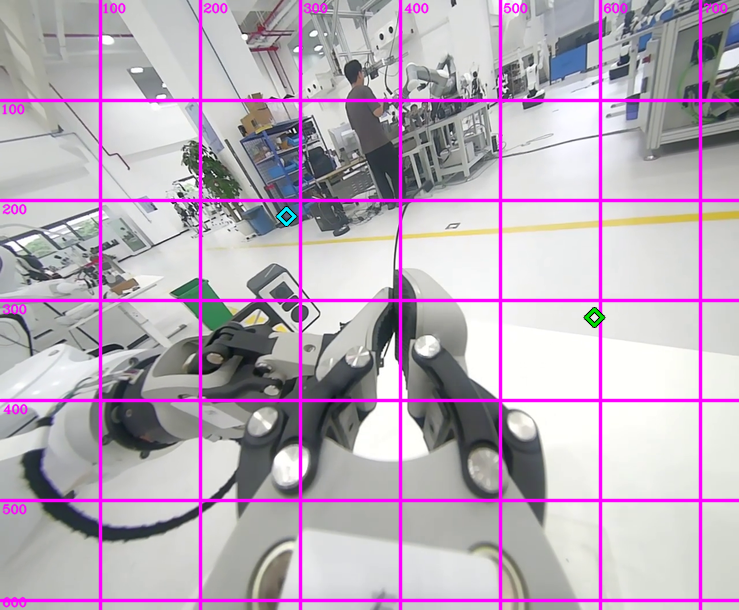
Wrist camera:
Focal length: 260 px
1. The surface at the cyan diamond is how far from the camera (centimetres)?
489.1 cm.
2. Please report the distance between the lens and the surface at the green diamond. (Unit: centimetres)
115.7 cm.
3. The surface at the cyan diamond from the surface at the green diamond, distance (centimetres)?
496.5 cm.
